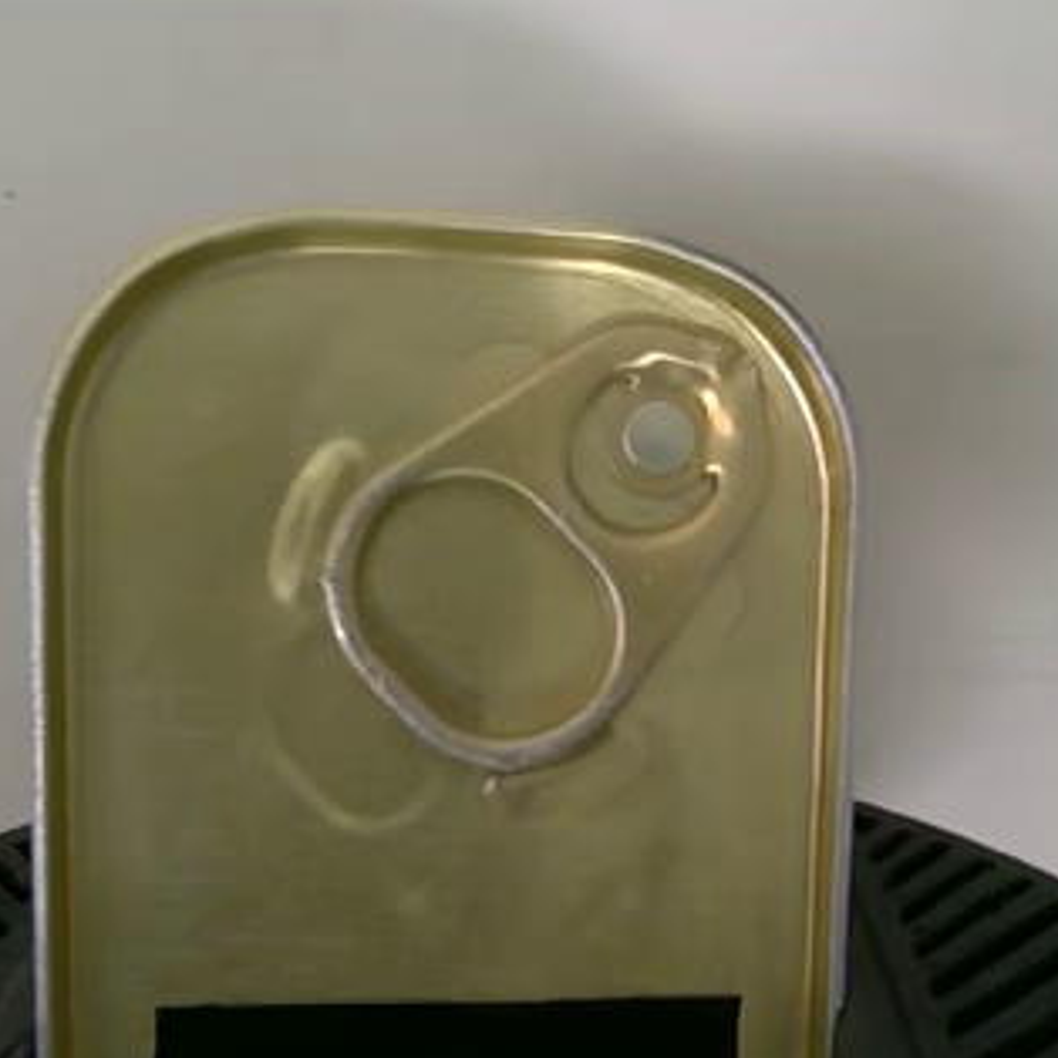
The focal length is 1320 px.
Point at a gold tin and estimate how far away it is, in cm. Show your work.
Pixel: (443, 530)
Edges: (48, 887), (840, 887)
Apparent size = 840 - 48 = 792 px
Real size ~ 5.6 cm
Distance from the camera = focal length * real size / apparent size = 1320 * 5.6 / 792 = 9.3 cm
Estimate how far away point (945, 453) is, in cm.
13.6
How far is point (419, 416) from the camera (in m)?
0.092
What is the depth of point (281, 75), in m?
0.122
